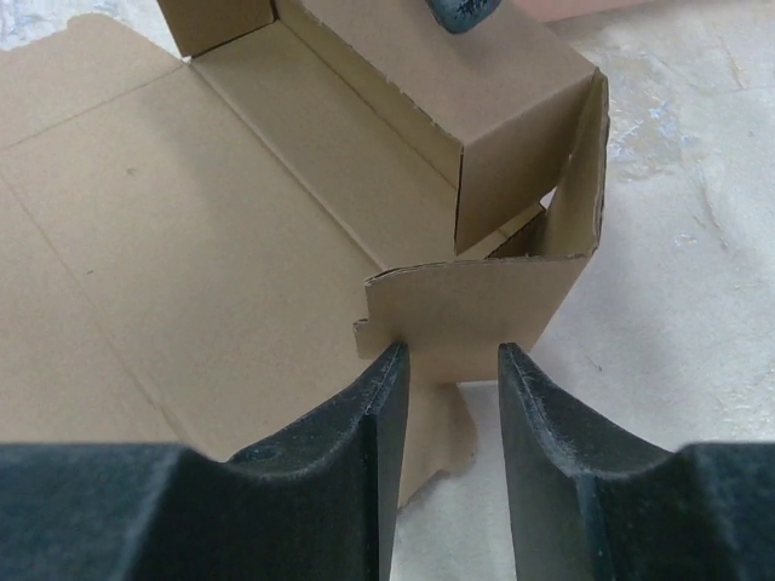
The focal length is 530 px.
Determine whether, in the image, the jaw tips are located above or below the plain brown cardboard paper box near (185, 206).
below
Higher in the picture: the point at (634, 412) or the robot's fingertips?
the robot's fingertips
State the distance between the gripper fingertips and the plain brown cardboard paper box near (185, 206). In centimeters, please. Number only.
13.4
